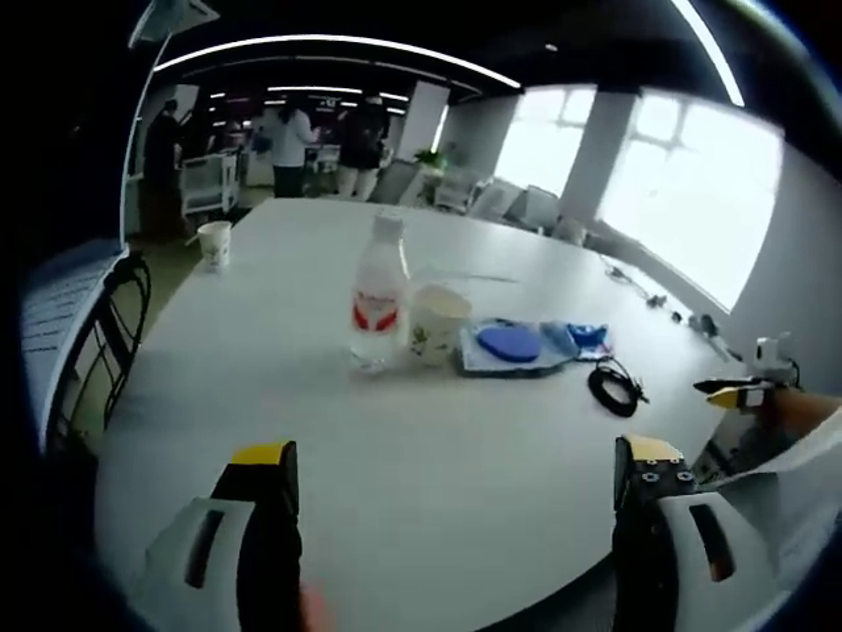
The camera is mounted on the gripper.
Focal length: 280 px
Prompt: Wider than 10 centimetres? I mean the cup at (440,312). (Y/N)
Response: N

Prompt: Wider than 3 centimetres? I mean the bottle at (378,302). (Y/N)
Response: Y

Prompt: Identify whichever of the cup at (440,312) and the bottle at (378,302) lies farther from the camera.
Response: cup

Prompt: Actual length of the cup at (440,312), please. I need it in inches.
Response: 3.8

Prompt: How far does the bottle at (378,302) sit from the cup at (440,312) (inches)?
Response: 3.5

